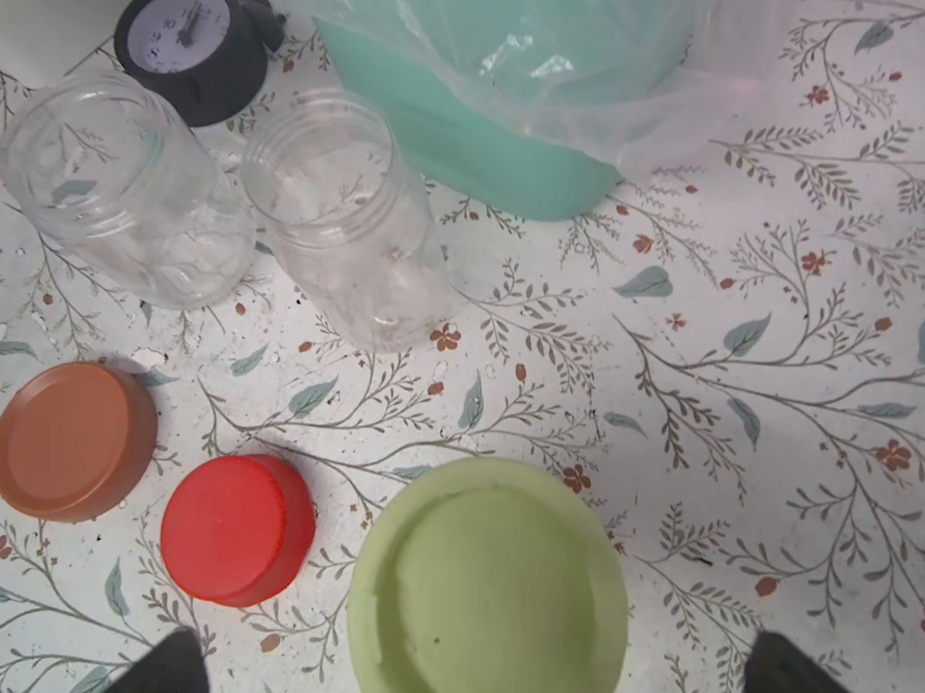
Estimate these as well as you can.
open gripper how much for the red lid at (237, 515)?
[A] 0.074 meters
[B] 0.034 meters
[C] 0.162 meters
A

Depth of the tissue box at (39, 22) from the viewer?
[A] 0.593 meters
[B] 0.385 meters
B

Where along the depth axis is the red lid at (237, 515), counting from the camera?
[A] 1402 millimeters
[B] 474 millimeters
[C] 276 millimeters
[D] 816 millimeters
C

